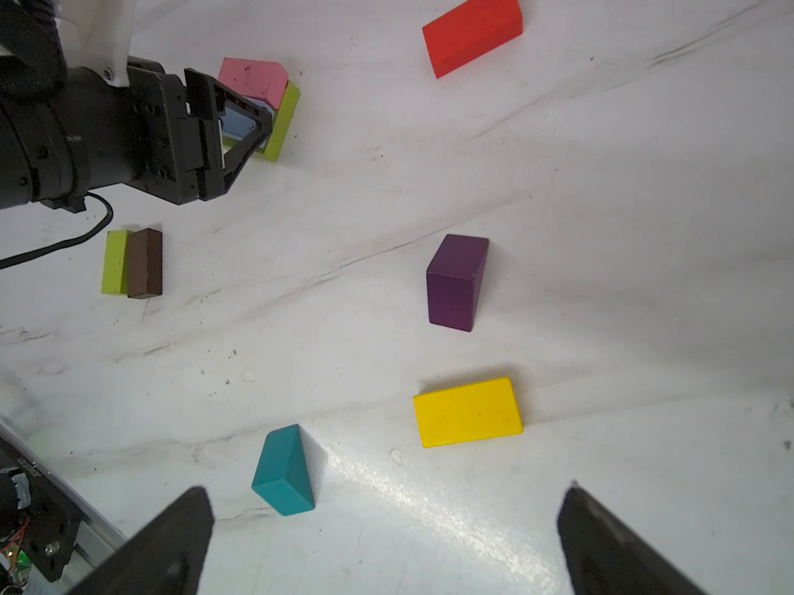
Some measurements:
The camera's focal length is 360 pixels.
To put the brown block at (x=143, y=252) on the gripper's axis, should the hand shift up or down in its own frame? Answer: Down.
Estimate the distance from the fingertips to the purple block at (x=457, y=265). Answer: 148 mm.
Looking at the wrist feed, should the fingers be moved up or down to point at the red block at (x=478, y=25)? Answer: Up.
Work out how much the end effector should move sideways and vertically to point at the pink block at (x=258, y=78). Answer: Left by 94 mm, then up by 108 mm.
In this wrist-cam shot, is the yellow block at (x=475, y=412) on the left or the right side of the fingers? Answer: Right.
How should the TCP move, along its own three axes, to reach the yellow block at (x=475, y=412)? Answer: Right by 57 mm, then down by 62 mm, then forward by 100 mm.
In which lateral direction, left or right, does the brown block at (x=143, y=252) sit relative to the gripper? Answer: Left.
